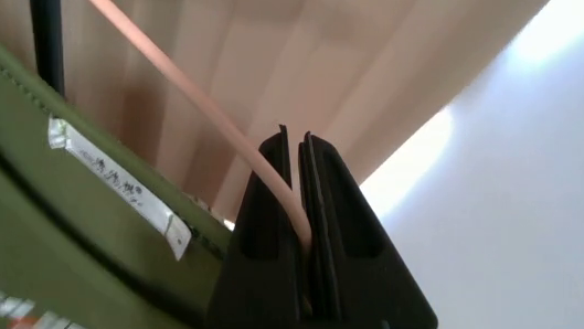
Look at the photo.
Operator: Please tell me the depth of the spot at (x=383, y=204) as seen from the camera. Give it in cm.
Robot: It's 92.2 centimeters away.
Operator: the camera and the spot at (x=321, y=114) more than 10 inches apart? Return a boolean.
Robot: True
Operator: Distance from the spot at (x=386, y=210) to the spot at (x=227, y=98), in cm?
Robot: I'd say 49.0 centimeters.
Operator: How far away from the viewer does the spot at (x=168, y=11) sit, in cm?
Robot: The spot at (x=168, y=11) sits about 47.7 centimeters away.
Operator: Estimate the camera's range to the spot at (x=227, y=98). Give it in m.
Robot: Approximately 0.686 meters.
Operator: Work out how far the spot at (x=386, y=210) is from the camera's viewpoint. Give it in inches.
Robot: 36.0 inches or so.
